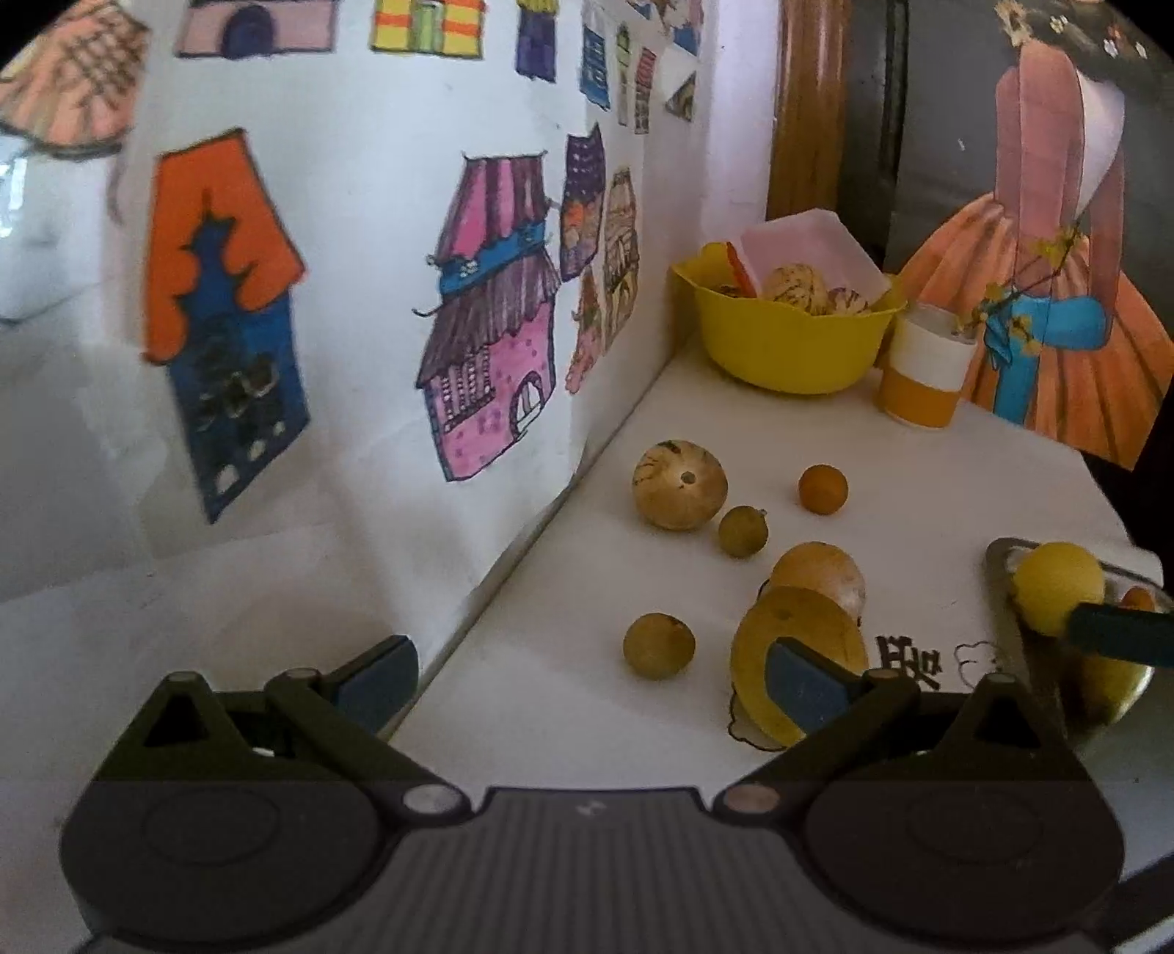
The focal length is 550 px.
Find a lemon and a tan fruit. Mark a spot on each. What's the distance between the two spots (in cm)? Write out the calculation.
Lemon: at (1049, 571), depth: about 21.7 cm
Tan fruit: at (679, 481), depth: about 28.2 cm
Difference in the image plane: about 21.1 cm
Depth difference = 28.2 - 21.7 = 6.5 cm
Total distance = sqrt(difference in the image plane^2 + depth difference^2) = sqrt(21.1^2 + 6.5^2) = 22.1 cm
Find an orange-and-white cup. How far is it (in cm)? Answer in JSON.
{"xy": [927, 365], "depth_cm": 39.6}
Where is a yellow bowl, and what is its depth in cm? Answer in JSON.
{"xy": [772, 346], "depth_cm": 40.5}
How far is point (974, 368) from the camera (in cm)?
67.2
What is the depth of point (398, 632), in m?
0.161
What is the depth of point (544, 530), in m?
0.295
